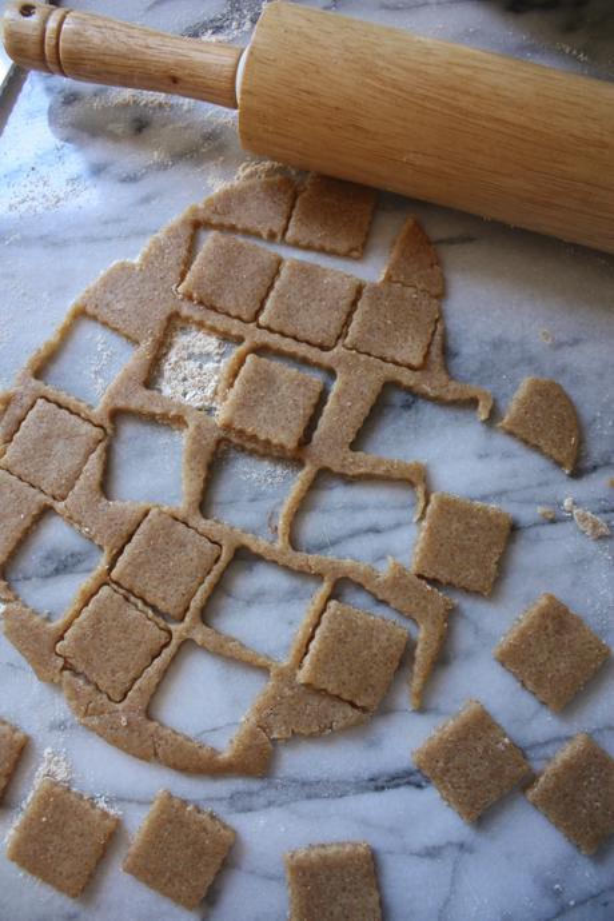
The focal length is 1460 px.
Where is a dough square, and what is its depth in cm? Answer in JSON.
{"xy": [179, 849], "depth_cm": 68.3}
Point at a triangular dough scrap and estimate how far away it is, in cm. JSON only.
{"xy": [545, 421], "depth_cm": 72.4}
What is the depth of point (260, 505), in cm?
72.9
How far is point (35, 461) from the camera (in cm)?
73.3
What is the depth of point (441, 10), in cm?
78.7
